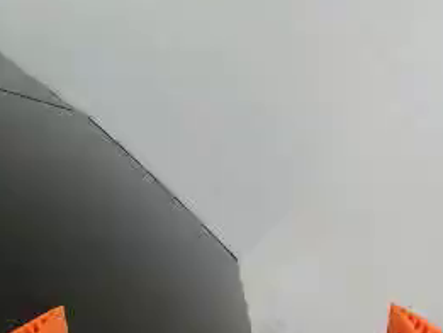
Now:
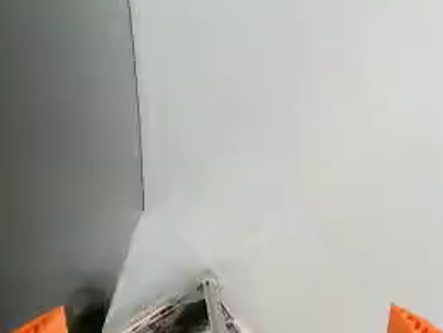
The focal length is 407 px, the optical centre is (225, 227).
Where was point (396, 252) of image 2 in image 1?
[427, 281]
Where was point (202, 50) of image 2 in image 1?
[173, 155]
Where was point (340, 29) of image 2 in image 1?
[295, 93]
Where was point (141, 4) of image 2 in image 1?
[109, 135]
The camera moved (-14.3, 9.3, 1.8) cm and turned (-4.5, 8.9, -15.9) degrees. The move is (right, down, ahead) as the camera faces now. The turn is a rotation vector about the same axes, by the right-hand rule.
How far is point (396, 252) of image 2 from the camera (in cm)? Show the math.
Match in image 1: (427, 281)
Lens distortion: small
With the camera's turn undone = (427, 281) rotated by (4.5, -8.9, 15.9) degrees = (336, 288)
Parallax in x = 336 - 396 = -60 px
Pixels from centre = 336 - 225 = 111 px
Depth = (focal length * move right - pixels from centre * move ahead) / parallax = (407 * (-14.3) - 111 * 1.8) / (-60) = (-5820.1 - 199.8) / (-60) = -6019.9 / (-60) = 100.3 cm
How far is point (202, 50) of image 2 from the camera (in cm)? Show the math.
Match in image 1: (173, 155)
Lens distortion: small
With the camera's turn undone = (173, 155) rotated by (4.5, -8.9, 15.9) degrees = (134, 98)
Parallax in x = 134 - 202 = -68 px
Pixels from centre = 134 - 225 = -91 px
Depth = (focal length * move right - pixels from centre * move ahead) / parallax = (407 * (-14.3) - (-91) * 1.8) / (-68) = (-5820.1 - (-163.8)) / (-68) = -5656.3 / (-68) = 83.2 cm
